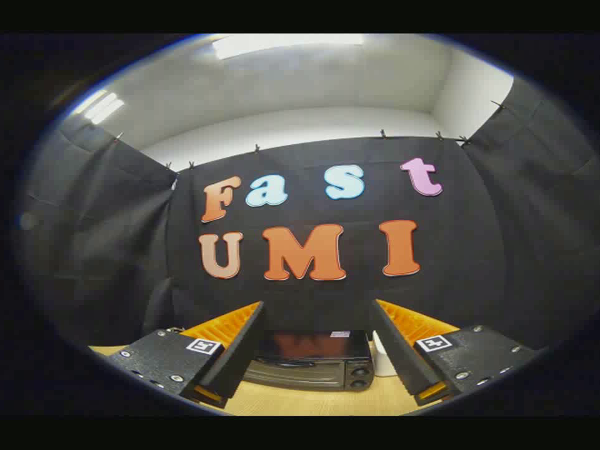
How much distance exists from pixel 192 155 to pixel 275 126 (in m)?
1.16

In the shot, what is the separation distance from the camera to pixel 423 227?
0.83 meters

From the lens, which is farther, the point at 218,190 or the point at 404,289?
the point at 218,190

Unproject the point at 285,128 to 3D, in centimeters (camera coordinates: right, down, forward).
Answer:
(-19.9, -136.2, 225.8)

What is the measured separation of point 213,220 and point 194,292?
0.50 metres

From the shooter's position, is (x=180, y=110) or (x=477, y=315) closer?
(x=477, y=315)

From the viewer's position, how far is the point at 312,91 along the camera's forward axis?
6.762 ft

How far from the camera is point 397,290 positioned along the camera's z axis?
77.3 centimetres

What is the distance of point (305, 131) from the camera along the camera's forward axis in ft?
7.26

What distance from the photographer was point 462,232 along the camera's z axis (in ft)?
2.56

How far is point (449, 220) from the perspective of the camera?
2.670ft

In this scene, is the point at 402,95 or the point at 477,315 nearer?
the point at 477,315

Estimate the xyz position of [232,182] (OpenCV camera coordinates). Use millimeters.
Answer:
(-411, -298, 1173)

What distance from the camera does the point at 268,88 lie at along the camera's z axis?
195.8cm

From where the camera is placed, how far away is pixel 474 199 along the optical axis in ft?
2.68

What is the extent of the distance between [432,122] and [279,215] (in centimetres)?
285.5

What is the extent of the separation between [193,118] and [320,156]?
7.832 feet

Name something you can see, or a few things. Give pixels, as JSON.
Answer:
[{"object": "oven", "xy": [310, 362]}, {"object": "ceiling light", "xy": [282, 44]}, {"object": "table", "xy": [300, 403]}]
